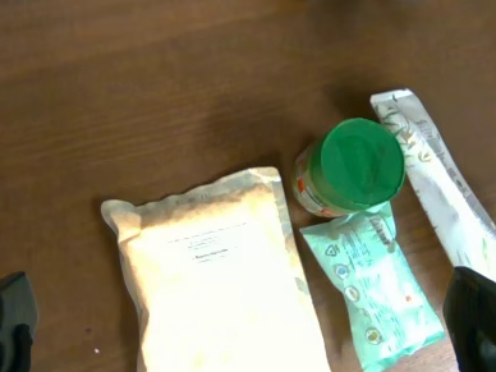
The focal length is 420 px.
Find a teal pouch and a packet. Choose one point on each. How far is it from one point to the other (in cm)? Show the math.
Teal pouch: at (396, 326), depth ≈ 32.1 cm
Packet: at (211, 265), depth ≈ 32.4 cm
Offset in the image plane ≈ 15.2 cm
Depth offset = 32.4 - 32.1 = 0.3 cm
Distance = √(offset in the image plane² + depth offset²) = √(15.2² + 0.3²) = 15.2 cm
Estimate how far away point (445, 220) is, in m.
0.352
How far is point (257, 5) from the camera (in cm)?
42.0
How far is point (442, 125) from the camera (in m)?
0.415
